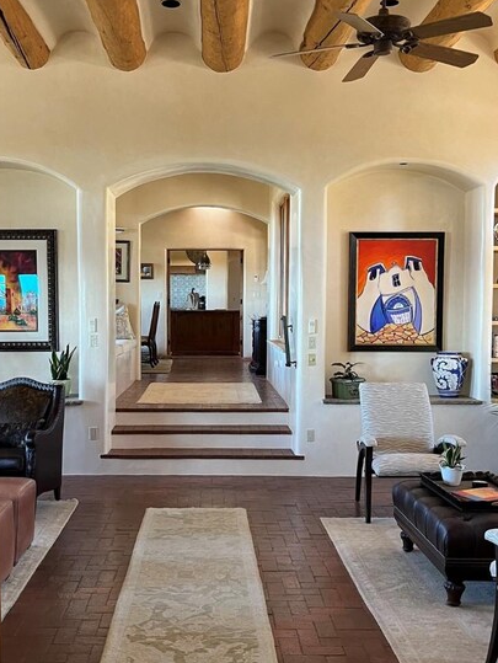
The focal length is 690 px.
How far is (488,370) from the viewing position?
7224 millimetres

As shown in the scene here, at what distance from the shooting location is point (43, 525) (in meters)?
5.31

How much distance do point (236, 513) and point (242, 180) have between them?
6.41m

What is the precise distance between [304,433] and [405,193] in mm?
2837

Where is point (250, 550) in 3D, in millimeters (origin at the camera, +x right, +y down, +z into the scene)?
(6, 1563, 4879)

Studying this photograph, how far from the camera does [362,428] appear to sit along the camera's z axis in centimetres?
654

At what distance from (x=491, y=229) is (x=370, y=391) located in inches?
92.7

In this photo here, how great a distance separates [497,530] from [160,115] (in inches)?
203

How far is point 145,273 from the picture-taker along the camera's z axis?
13.7 metres

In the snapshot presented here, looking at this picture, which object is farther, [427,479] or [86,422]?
[86,422]

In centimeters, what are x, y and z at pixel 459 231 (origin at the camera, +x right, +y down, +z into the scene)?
(227, -108, 765)

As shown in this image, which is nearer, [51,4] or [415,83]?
[51,4]

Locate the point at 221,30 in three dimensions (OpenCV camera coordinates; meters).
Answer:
(-0.23, -2.51, 5.75)

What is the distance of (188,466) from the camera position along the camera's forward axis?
697 cm

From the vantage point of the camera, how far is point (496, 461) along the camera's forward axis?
7216mm

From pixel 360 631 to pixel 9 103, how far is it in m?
5.76

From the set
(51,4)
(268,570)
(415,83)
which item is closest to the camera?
(268,570)

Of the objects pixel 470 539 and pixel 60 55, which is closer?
pixel 470 539

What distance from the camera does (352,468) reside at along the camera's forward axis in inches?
279

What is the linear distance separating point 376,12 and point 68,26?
2.91 metres

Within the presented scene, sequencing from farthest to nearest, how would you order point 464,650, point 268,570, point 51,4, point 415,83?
point 415,83 > point 51,4 > point 268,570 > point 464,650

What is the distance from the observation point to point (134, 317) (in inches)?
427

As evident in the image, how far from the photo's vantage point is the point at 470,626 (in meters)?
3.76
